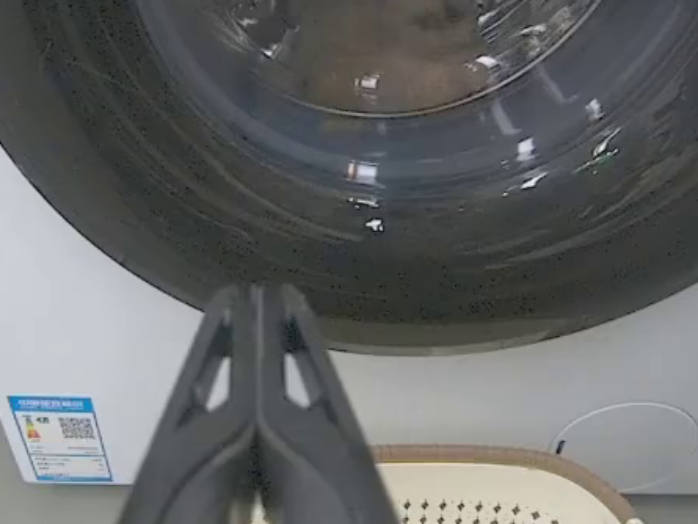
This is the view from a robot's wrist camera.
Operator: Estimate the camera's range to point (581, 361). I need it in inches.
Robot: approximately 22.0 in
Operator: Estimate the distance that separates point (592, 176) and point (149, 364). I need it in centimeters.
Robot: approximately 32.6 cm
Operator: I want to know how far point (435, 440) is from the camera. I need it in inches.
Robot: approximately 24.0 in
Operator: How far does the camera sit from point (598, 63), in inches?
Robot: approximately 17.4 in
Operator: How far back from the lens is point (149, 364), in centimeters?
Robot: approximately 55.1 cm
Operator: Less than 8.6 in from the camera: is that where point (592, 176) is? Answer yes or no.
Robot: no
